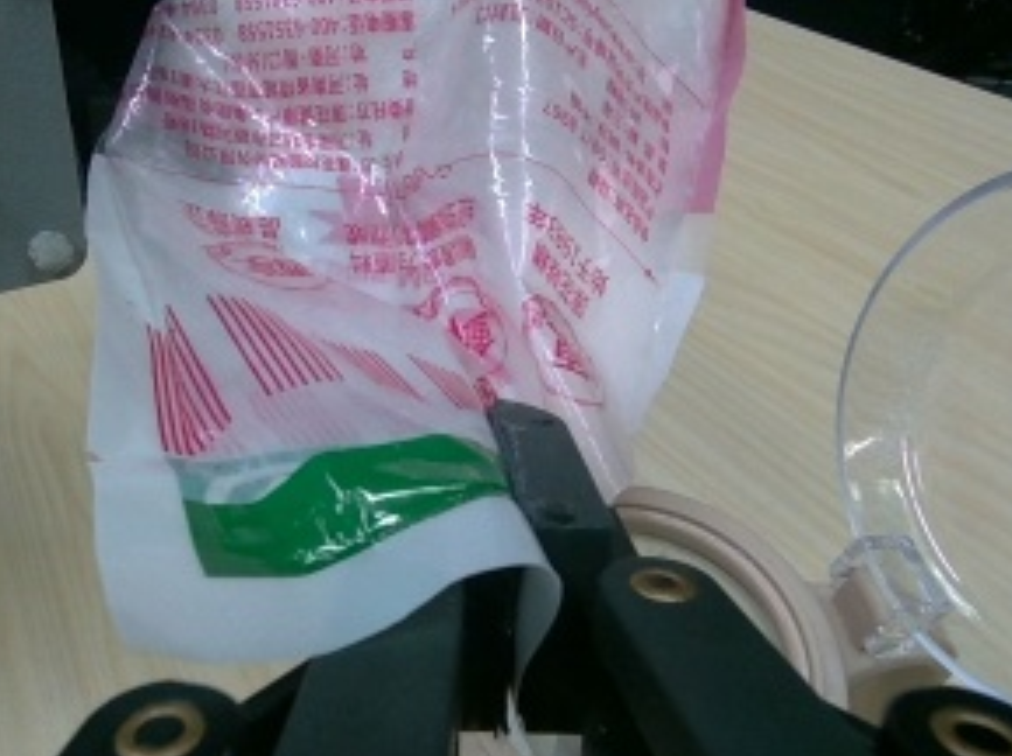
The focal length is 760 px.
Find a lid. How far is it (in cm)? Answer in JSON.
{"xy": [999, 397], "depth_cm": 29.2}
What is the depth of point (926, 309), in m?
0.14
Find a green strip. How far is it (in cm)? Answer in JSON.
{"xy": [365, 491], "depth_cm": 8.0}
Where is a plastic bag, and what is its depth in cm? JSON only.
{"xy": [407, 173], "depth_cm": 12.7}
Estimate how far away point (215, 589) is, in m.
0.07
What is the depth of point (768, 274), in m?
0.35
